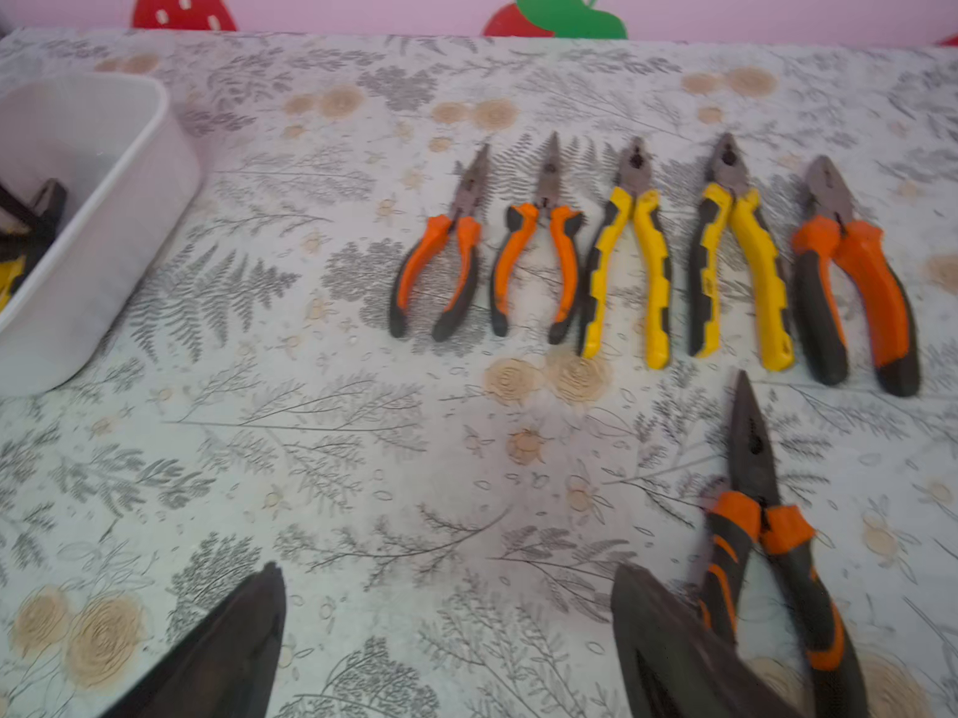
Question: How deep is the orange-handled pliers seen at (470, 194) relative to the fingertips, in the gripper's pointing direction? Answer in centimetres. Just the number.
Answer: 26.1

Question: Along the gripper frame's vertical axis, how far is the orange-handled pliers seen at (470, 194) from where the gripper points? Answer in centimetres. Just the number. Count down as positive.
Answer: -5.5

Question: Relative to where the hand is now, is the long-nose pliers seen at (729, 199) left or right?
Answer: right

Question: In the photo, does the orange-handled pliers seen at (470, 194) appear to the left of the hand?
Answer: nope

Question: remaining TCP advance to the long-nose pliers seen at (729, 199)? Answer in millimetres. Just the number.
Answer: 233

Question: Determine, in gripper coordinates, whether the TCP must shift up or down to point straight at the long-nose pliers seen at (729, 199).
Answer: up

